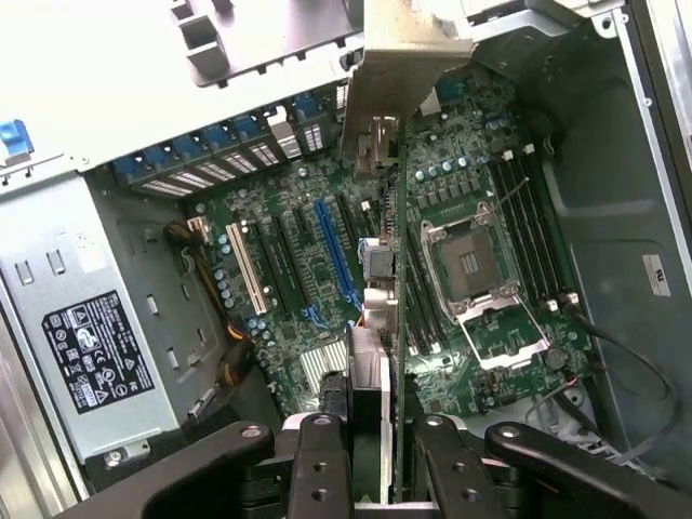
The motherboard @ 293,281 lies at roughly 16 inches from the camera.
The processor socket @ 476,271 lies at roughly 16 inches from the camera.
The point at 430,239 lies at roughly 15 inches from the camera.
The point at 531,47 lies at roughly 11 inches from the camera.
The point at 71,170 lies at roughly 10 inches from the camera.
